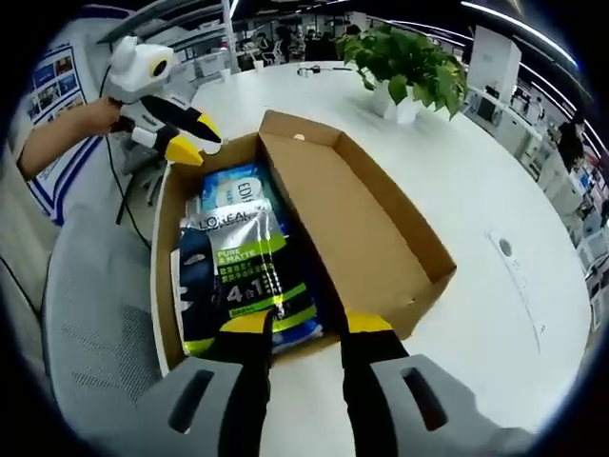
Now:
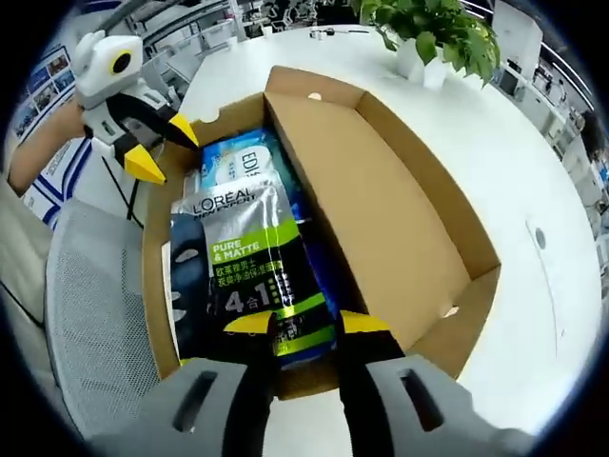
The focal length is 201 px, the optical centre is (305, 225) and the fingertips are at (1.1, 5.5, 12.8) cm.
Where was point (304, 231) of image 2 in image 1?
[290, 243]
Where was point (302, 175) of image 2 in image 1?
[288, 202]
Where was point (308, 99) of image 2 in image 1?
[294, 139]
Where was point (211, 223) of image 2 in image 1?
[215, 235]
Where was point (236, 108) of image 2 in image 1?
[233, 144]
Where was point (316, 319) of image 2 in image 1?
[299, 303]
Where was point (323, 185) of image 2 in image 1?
[304, 208]
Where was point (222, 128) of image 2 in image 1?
[221, 160]
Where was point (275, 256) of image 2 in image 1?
[267, 260]
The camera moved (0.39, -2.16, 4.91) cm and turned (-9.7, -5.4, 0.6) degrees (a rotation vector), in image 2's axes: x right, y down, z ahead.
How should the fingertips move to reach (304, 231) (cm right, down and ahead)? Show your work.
Match in image 1: (290, 243)
Lens distortion: small
Without the rotation = (290, 243) rotated by (9.7, 5.4, -0.6) degrees = (309, 209)
Parallax in y = 209 − 231 = -22 px
Pixels from centre = 209 − 225 = -16 px
Depth = (focal length × move down − pixels from centre × move ahead) ÷ parallax = (201 × (-2.16) − (-16) × 4.91) ÷ (-22) = (-434.16 − (-78.56)) ÷ (-22) = -355.6 ÷ (-22) = 16.2 cm
Right of the camera = (x − centre x) × depth ÷ focal length = (304 − 305) × 16.2 ÷ 201 = -0.1 cm
Down from the camera = (y − centre y) × depth ÷ focal length = (231 − 225) × 16.2 ÷ 201 = 0.5 cm
Offset = (right, down, depth) − fingertips = (-0.1, 0.5, 16.2) − (1.1, 5.5, 12.8) = (-1.2, -5.0, 3.4) cm
Between the fingers? no
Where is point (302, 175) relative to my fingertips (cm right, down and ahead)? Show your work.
Match in image 1: (288, 202)
Lens distortion: small
Without the rotation = (288, 202) rotated by (9.7, 5.4, -0.6) degrees = (306, 167)
Parallax in y = 167 − 175 = -8 px, too small to triangulate
Depth ≈ 15.1 cm
Right of the camera = (x − centre x) × depth ÷ focal length = (302 − 305) × 15.1 ÷ 201 = -0.2 cm
Down from the camera = (y − centre y) × depth ÷ focal length = (175 − 225) × 15.1 ÷ 201 = -3.8 cm
Offset = (right, down, depth) − fingertips = (-0.2, -3.8, 15.1) − (1.1, 5.5, 12.8) = (-1.3, -9.3, 2.3) cm
Between the fingers? no
